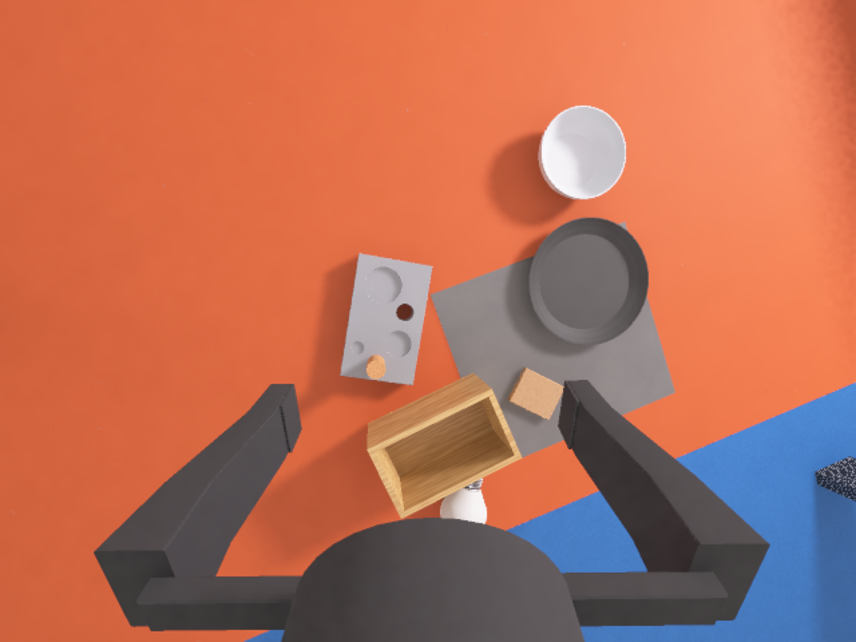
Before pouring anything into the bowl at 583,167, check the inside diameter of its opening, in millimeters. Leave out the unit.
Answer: 101
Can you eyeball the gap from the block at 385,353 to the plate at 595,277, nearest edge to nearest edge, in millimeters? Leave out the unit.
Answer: 118
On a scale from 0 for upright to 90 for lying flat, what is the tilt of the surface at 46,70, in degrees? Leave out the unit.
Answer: 90
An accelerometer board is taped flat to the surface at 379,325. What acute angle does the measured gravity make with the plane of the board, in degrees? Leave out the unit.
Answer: 90
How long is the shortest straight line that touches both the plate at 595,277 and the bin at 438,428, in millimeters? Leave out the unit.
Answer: 102
